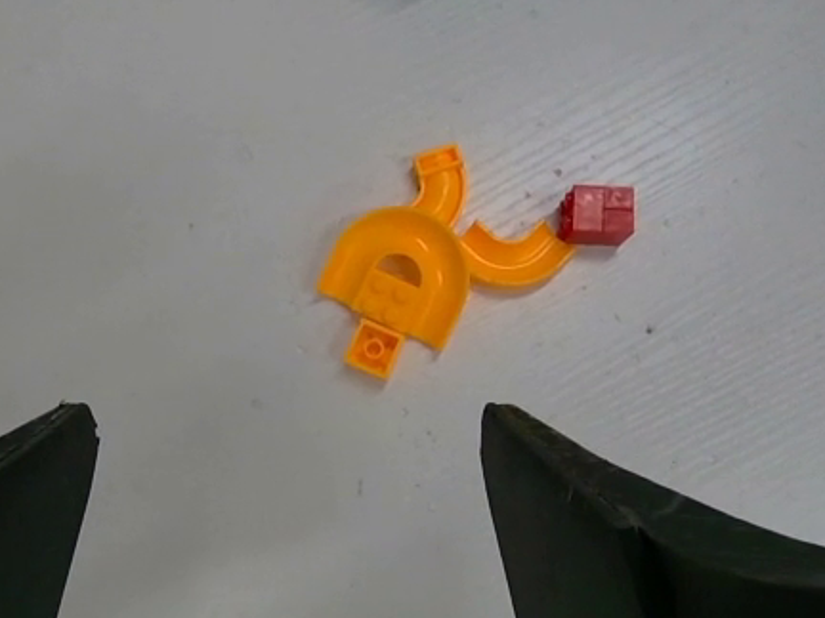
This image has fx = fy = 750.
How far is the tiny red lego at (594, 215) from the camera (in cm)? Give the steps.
True span ≈ 2.2 cm
Opposite edges: (560, 215), (633, 215)
Span in pixels = 633 − 560 = 73 px
Distance = focal length × true span / span in pixels = 750 × 2.2 / 73 = 22.6 cm
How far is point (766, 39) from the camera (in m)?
0.26
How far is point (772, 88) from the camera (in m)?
0.26
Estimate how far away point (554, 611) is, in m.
0.10
